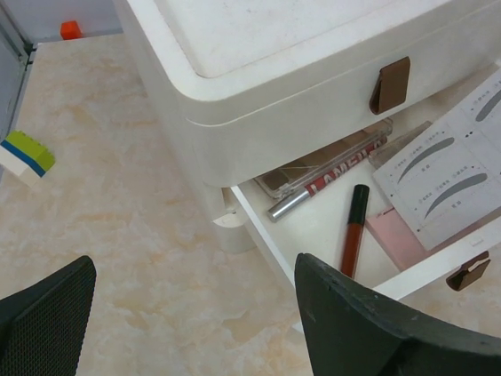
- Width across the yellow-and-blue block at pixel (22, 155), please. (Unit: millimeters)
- approx. 50 mm
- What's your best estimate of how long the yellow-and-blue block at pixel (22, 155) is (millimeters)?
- approx. 71 mm
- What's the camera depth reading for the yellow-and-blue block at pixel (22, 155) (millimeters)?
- approx. 496 mm
